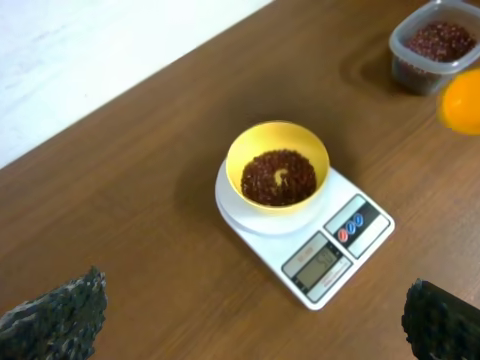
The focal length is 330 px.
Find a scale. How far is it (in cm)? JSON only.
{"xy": [314, 244], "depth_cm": 39.1}
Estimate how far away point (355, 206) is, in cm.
41.2
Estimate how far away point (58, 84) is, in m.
0.494
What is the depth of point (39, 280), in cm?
41.3
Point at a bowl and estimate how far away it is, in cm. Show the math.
Pixel: (274, 135)
Opposite edges: (232, 144), (320, 188)
Size in the image = √((320 − 232)² + (188 − 144)²) = 98 px
Real size ≈ 12.0 cm
Depth = focal length × real size / size in the image = 330 × 12.0 / 98 = 40.4 cm
